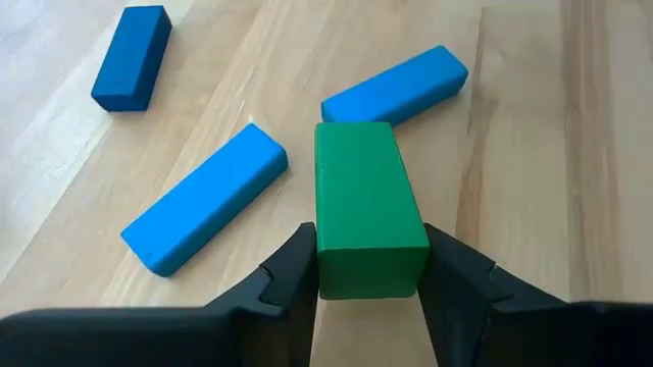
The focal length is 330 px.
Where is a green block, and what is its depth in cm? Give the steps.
Location: (372, 240)
Endpoints: (317, 211), (417, 208)
Apparent size = √((417 − 317)² + (211 − 208)²) = 100 px
True size ≈ 2.8 cm
Depth = focal length × true size / apparent size = 330 × 2.8 / 100 = 9.2 cm
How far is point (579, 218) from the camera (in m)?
0.147
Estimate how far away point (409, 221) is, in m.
0.091
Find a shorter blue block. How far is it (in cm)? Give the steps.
Location: (168, 233)
Endpoints: (140, 258), (275, 143)
Apparent size = √((275 − 140)² + (258 − 143)²) = 177 px
True size ≈ 7.4 cm
Depth = focal length × true size / apparent size = 330 × 7.4 / 177 = 13.8 cm
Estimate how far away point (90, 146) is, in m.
0.175
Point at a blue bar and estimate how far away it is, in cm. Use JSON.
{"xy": [123, 87], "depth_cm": 17.4}
